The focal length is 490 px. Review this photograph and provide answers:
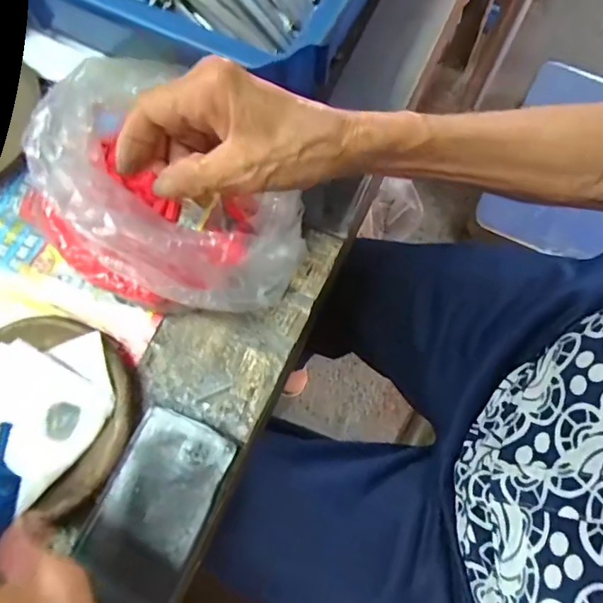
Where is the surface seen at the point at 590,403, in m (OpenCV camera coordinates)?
(0.150, 0.053, 0.254)

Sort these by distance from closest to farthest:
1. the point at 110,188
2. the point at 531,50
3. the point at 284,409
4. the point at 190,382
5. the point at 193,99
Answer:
the point at 193,99
the point at 110,188
the point at 190,382
the point at 284,409
the point at 531,50

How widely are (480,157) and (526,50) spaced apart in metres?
1.263

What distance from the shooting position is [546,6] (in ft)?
4.121

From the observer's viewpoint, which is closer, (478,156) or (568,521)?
(568,521)

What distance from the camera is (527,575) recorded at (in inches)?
9.87

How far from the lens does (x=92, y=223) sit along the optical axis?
25.5cm

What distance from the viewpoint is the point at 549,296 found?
0.402 m

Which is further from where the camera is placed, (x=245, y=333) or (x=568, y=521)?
(x=245, y=333)

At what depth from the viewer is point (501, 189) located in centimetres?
29.3

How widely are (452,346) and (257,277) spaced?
0.761ft

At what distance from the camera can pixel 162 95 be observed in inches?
9.19

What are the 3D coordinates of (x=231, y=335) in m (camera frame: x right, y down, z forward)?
(-0.044, 0.021, 0.303)

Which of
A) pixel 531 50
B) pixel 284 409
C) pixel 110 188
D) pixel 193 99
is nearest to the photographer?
pixel 193 99

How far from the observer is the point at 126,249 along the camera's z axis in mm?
260

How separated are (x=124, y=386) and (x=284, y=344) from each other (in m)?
0.096

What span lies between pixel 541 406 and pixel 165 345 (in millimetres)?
229

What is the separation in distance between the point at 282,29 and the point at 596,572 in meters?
0.330

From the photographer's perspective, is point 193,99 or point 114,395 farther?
point 114,395

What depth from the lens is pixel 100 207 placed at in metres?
0.255

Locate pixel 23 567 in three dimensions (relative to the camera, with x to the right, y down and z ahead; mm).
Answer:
(-107, 102, 187)

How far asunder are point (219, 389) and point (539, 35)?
1403 mm

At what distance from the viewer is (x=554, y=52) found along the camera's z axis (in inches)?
51.12
